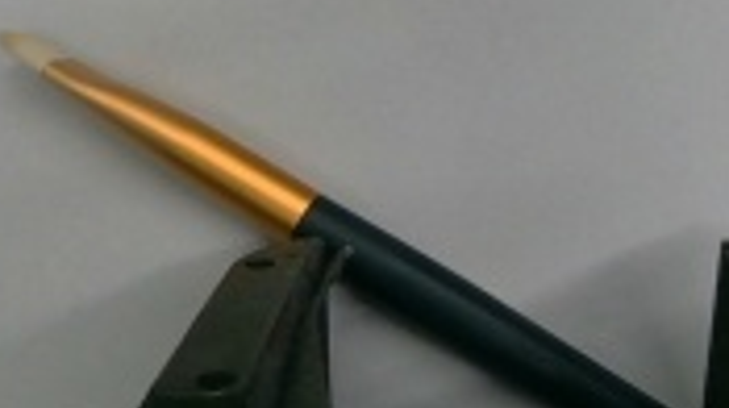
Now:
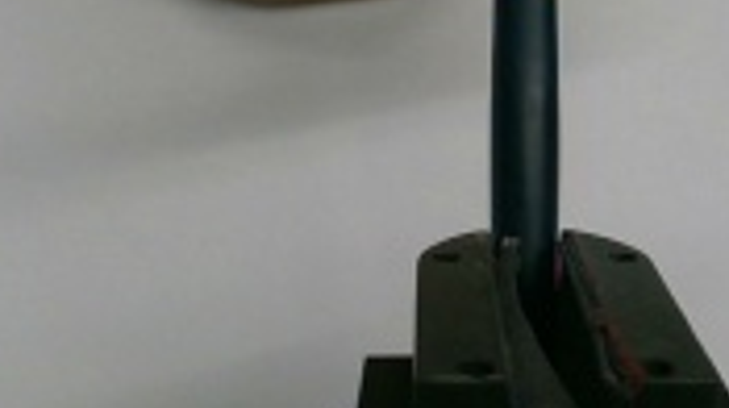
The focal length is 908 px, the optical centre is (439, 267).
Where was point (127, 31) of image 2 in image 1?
out of view
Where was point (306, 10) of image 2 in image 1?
out of view
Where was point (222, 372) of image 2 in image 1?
out of view
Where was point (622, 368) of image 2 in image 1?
on the gripper
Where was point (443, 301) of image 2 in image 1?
on the gripper
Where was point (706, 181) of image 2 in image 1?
out of view
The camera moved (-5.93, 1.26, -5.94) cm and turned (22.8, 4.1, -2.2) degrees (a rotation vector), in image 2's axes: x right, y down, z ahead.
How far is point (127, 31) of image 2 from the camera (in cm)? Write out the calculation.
In image 1: out of view, so can't triangulate
Estimated depth: about 19.5 cm
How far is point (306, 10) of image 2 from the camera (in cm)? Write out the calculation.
In image 1: out of view, so can't triangulate
Estimated depth: about 20.5 cm
